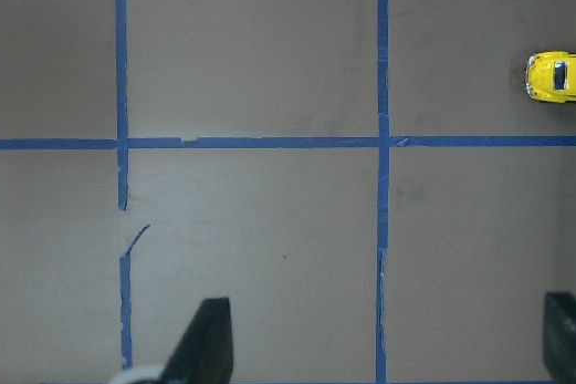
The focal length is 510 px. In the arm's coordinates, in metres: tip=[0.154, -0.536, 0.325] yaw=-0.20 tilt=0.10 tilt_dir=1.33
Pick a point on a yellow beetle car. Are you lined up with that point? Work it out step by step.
Yellow beetle car: pixel (561, 76)
Going straight down, the gripper lands at: (359, 184)
Error right in the image ~ 0.178 m
Error up in the image ~ 0.097 m
Image right, in the arm's axes = (cos(yaw), sin(yaw)) = (cos(-0.20), sin(-0.20)) = (0.980, -0.199)
Image up, in the arm's axes = (-sin(yaw), cos(yaw)) = (0.199, 0.980)
Move = error right * image right + error up * image up = 0.178 * (0.980, -0.199) + 0.097 * (0.199, 0.980) = (0.194, 0.060) m
New position = tip + move = (0.154, -0.536) + (0.194, 0.060) = (0.348, -0.476) m
Distance to move = sqrt(0.194**2 + 0.060**2) = 0.203 m
Lined up (within 0.02 m)? 0.203 >= 0.02, so no
